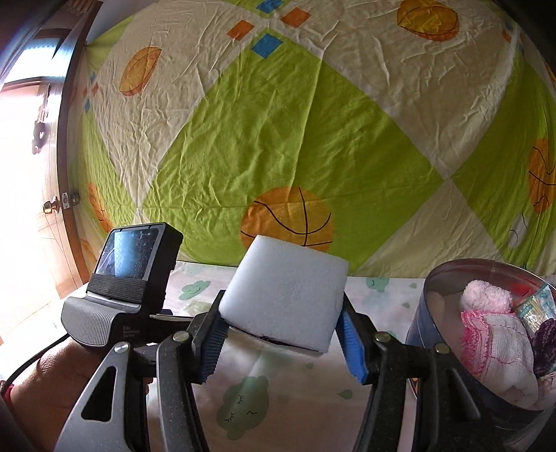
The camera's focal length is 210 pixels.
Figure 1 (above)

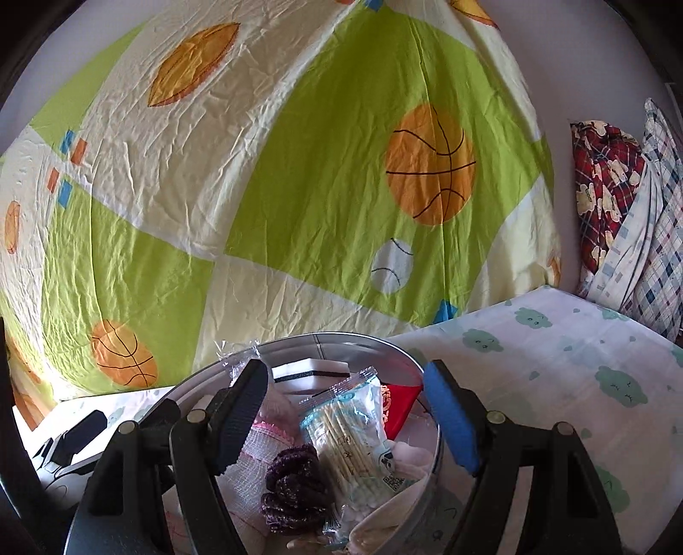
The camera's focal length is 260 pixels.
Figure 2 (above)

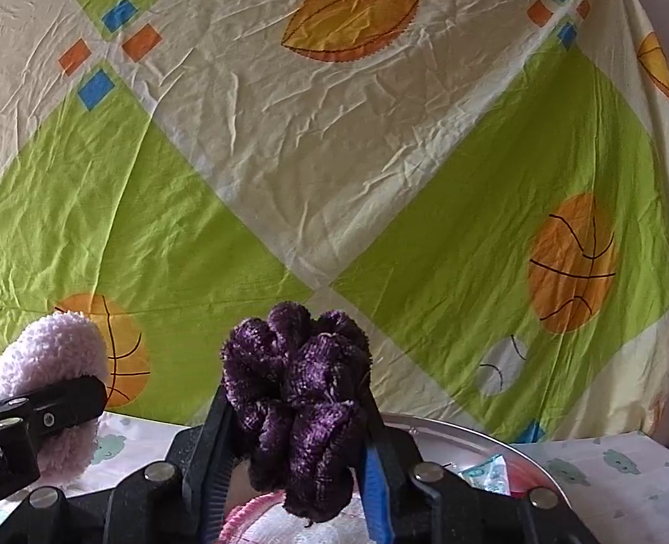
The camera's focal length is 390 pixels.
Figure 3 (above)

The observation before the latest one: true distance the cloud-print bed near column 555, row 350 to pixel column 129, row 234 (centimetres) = 54.5
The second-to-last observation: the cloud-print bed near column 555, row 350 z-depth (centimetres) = 21.8
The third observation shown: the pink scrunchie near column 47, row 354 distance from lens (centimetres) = 12.2
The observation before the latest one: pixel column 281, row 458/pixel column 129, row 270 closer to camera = pixel column 281, row 458
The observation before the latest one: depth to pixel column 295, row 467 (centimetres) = 11.8
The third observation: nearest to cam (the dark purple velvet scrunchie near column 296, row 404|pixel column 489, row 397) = dark purple velvet scrunchie near column 296, row 404
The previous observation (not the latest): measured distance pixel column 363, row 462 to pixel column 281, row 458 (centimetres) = 4.7
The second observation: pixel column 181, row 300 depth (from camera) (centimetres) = 30.9
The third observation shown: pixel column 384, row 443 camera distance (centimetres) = 8.8
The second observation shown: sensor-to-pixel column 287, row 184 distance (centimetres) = 29.4
